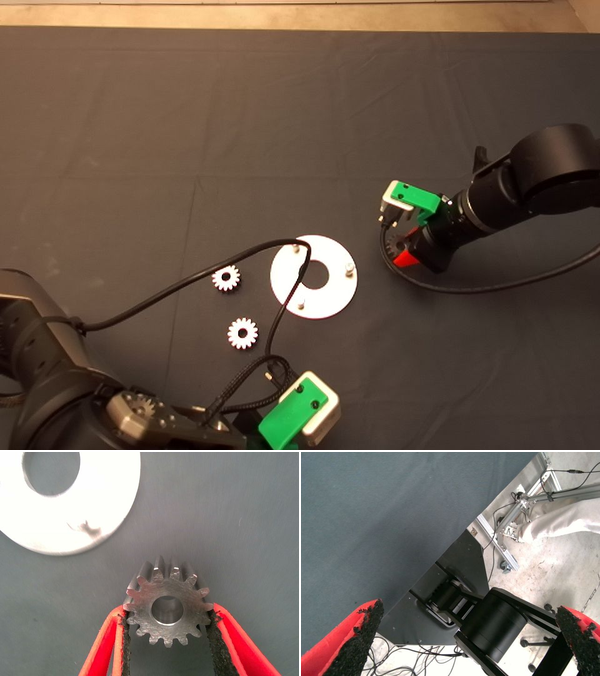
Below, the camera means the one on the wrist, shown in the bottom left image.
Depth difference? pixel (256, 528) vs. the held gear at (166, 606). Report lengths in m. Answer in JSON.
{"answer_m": 0.039}

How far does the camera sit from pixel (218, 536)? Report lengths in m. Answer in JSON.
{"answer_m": 0.134}

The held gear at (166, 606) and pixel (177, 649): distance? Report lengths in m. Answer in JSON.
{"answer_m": 0.078}

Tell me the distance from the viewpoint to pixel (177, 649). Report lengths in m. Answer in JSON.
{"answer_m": 0.151}

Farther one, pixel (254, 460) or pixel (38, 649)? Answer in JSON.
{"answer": "pixel (38, 649)"}

